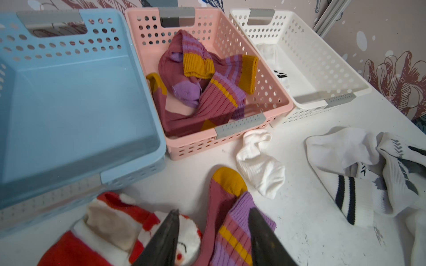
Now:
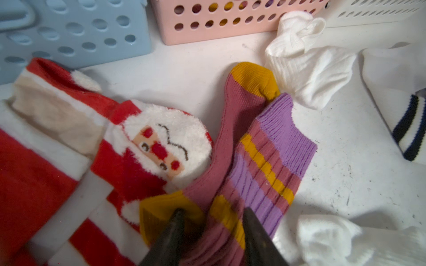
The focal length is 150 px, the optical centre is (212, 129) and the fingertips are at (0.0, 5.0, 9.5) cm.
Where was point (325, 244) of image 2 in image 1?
out of view
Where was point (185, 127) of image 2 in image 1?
[184, 229]
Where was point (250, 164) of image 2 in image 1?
[227, 246]
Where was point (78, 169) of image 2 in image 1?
[122, 262]
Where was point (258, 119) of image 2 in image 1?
[229, 213]
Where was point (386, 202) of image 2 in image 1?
[338, 263]
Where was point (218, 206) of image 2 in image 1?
out of view
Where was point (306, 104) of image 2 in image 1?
[263, 195]
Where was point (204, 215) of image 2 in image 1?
out of view
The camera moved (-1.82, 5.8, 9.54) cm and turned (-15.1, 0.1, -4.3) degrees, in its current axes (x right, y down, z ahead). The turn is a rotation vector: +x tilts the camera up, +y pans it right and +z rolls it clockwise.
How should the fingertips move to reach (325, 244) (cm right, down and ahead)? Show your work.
In image 1: out of view, so can't triangulate
Estimated depth ≈ 11.3 cm
Right of the camera ≈ 8.6 cm
Down from the camera ≈ 8.1 cm
Offset = (right, down, depth) − fingertips = (8.6, 8.1, 11.3) − (0.0, 5.0, 9.5) = (8.6, 3.1, 1.8) cm
Would the fingertips close on that exact spot? no
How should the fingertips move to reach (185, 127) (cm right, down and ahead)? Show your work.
In image 1: (184, 229)
Lens distortion: small, but non-square pixels can throw off triangulation
Estimated depth ≈ 9.9 cm
Right of the camera = (x − centre x) × depth / focal length = (185 − 212) × 9.9 / 150 = -1.8 cm
Down from the camera = (y − centre y) × depth / focal length = (127 − 129) × 9.9 / 150 = -0.1 cm
Offset = (right, down, depth) − fingertips = (-1.8, -0.1, 9.9) − (0.0, 5.0, 9.5) = (-1.8, -5.1, 0.4) cm
Would the fingertips close on that exact spot? no
